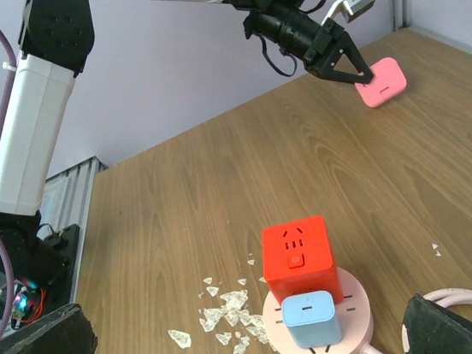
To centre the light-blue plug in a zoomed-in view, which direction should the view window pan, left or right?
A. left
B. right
B. right
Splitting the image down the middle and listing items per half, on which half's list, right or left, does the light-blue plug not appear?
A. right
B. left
B. left
